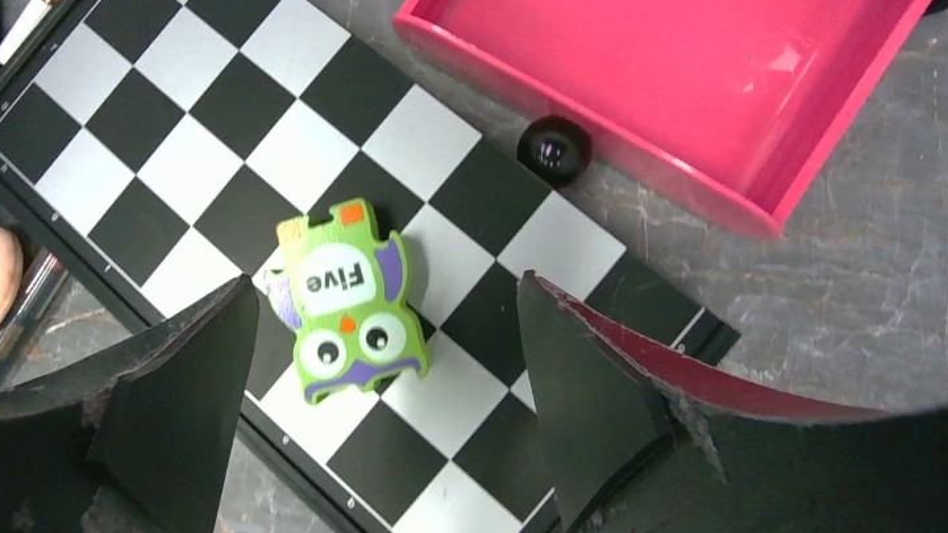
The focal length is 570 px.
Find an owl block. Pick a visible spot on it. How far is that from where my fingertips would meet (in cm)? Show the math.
Where the fingertips would meet: pixel (386, 288), depth ≈ 15.0 cm
Owl block: pixel (339, 288), depth ≈ 21.2 cm
Forward = object depth - fingertip depth = 21.2 - 15.0 = 6.2 cm
Right of the fingertips ≈ -1.8 cm
Down from the fingertips ≈ 0.7 cm
Total distance = √(forward² + right² + down²) = √(6.2² + (-1.8)² + 0.7²) = 6.5 cm
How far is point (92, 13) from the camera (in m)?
0.260
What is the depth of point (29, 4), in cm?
29.3
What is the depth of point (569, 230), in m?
0.221
